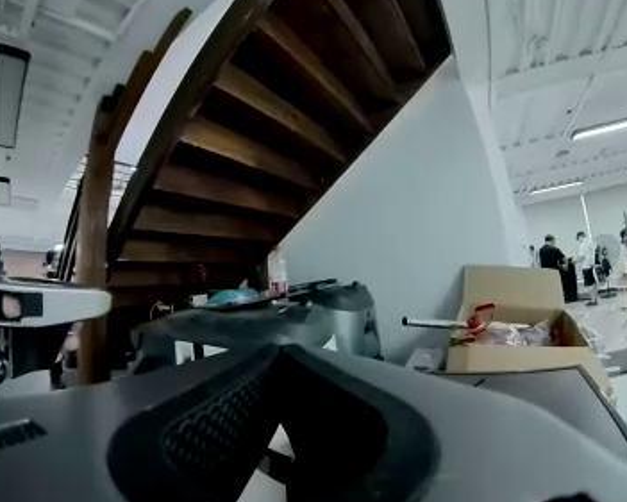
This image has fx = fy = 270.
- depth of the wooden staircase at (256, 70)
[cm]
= 101.0
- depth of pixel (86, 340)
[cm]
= 111.1
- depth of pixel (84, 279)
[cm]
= 113.8
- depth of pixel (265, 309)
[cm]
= 88.4
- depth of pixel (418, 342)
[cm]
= 169.7
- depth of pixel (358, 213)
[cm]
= 185.7
